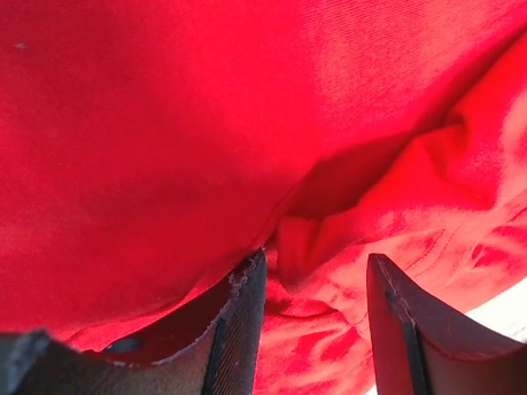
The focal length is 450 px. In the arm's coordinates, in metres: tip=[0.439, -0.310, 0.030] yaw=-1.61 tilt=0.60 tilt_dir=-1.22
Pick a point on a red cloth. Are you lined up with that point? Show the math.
Red cloth: pixel (443, 98)
Going straight down, the gripper lands at: (318, 256)
Offset right in the image ≈ 0.051 m
Offset up in the image ≈ 0.042 m
Image right, in the arm's axes = (cos(yaw), sin(yaw)) = (cos(-1.61), sin(-1.61)) = (-0.039, -0.999)
Image up, in the arm's axes = (-sin(yaw), cos(yaw)) = (0.999, -0.039)
Move = offset right * image right + offset up * image up = 0.051 * (-0.039, -0.999) + 0.042 * (0.999, -0.039) = (0.040, -0.053) m
Goal = tip + move = (0.439, -0.310) + (0.040, -0.053) = (0.479, -0.363) m
Length of the move = sqrt(0.040^2 + (-0.053)^2) = 0.066 m
Lined up (within 0.02 m)? 0.066 >= 0.02, so no
